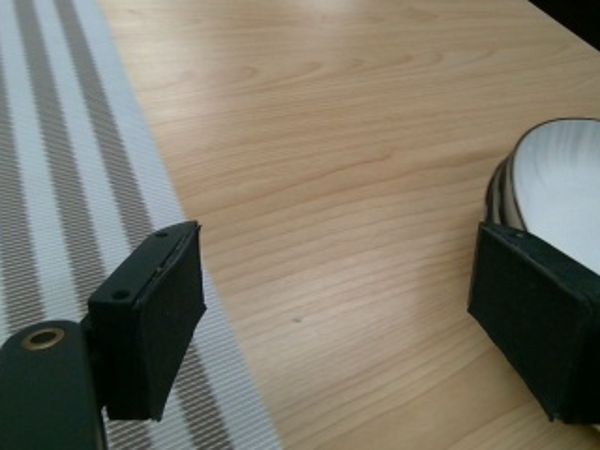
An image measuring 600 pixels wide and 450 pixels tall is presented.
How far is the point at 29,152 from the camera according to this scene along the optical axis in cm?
18.7

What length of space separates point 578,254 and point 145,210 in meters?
0.212

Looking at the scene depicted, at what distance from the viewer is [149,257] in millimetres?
81

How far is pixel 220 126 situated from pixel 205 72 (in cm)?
5.1

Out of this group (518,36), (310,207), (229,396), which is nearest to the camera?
(229,396)

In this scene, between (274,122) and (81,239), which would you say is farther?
(274,122)

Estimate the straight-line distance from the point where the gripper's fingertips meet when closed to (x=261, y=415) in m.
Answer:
0.069

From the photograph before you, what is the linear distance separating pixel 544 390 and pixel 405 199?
15.4 centimetres

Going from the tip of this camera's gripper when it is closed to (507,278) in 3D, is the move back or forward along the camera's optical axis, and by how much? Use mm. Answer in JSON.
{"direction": "back", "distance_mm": 27}

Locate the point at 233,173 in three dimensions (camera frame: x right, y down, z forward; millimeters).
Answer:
(-34, -26, 207)

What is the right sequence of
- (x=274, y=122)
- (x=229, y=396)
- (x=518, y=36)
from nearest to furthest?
(x=229, y=396) → (x=274, y=122) → (x=518, y=36)

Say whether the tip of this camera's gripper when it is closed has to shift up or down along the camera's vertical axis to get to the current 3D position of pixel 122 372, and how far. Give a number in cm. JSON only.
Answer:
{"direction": "down", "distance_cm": 1.7}

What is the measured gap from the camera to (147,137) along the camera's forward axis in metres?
0.208

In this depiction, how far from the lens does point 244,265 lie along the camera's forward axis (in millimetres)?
176

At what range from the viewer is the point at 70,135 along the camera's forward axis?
198mm

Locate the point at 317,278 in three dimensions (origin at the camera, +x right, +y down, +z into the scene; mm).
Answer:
(8, 24, 180)

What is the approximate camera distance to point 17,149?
0.187 metres

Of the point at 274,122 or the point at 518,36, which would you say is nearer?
the point at 274,122

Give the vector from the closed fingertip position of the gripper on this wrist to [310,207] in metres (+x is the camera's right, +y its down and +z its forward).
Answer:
(-0.005, -0.016, 0.090)

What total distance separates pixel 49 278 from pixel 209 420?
0.081m

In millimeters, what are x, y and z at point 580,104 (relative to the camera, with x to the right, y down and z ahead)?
(237, -102, 339)

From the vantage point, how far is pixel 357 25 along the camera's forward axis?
0.336 meters

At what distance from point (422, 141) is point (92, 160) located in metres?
0.189

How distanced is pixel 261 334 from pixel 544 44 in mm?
418

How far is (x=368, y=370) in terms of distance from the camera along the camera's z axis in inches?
6.28

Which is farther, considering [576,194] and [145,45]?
[145,45]

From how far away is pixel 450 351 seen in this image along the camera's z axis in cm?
17.2
